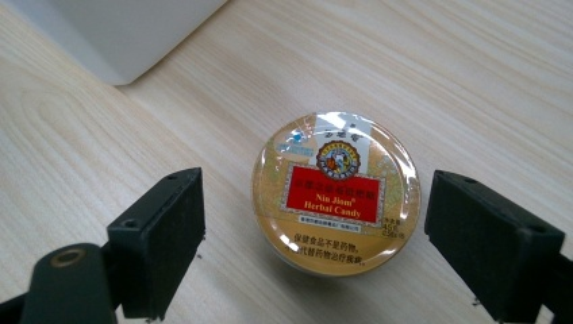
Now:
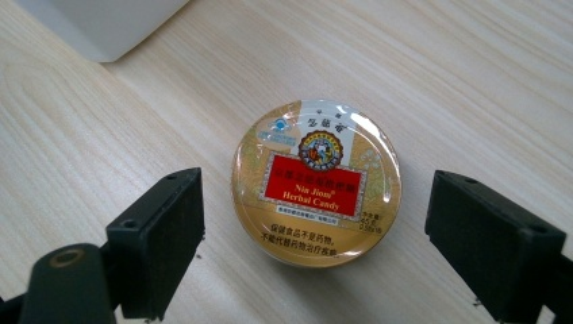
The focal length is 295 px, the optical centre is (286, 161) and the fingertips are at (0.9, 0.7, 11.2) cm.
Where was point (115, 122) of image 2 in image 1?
[131, 142]
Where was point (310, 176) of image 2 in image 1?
[329, 185]
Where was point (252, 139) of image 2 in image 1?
[270, 152]
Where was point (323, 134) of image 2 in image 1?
[340, 144]
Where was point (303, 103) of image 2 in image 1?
[318, 115]
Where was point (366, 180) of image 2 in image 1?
[385, 186]
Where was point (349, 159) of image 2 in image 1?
[367, 167]
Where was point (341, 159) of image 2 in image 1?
[359, 168]
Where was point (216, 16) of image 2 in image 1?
[226, 38]
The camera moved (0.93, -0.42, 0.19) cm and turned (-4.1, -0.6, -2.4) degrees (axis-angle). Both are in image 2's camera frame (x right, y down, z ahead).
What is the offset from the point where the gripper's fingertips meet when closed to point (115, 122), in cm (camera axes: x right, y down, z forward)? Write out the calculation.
Match in image 1: (131, 142)
Lens distortion: small
Corrected for the turn = (131, 142) rotated by (4.1, 0.6, 2.4) degrees = (135, 114)
Parallax in x = 135 - 115 = 20 px
Pixels from centre = 135 - 286 = -151 px
Depth = (focal length * move right - pixels from centre * move ahead) / parallax = (295 * 0.93 - (-151) * 0.19) / 20 = (274.35 - (-28.69)) / 20 = 303.04 / 20 = 15.2 cm
Right of the camera = (x - centre x) * depth / focal length = (115 - 286) * 15.2 / 295 = -8.8 cm
Down from the camera = (y - centre y) * depth / focal length = (122 - 161) * 15.2 / 295 = -2.0 cm
Offset = (right, down, depth) - fingertips = (-8.8, -2.0, 15.2) - (0.9, 0.7, 11.2) = (-9.7, -2.7, 4.0) cm
Is that point where the fingertips would close? no
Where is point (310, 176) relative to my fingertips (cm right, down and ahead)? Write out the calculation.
Match in image 1: (329, 185)
Lens distortion: small
Corrected for the turn = (329, 185) rotated by (4.1, 0.6, 2.4) degrees = (331, 166)
Parallax in x = 331 - 310 = 21 px
Pixels from centre = 331 - 286 = 45 px
Depth = (focal length * move right - pixels from centre * move ahead) / parallax = (295 * 0.93 - 45 * 0.19) / 21 = (274.35 - 8.55) / 21 = 265.8 / 21 = 12.7 cm
Right of the camera = (x - centre x) * depth / focal length = (310 - 286) * 12.7 / 295 = 1.0 cm
Down from the camera = (y - centre y) * depth / focal length = (176 - 161) * 12.7 / 295 = 0.6 cm
Offset = (right, down, depth) - fingertips = (1.0, 0.6, 12.7) - (0.9, 0.7, 11.2) = (0.1, -0.1, 1.5) cm
Is that point where the fingertips would close? maybe
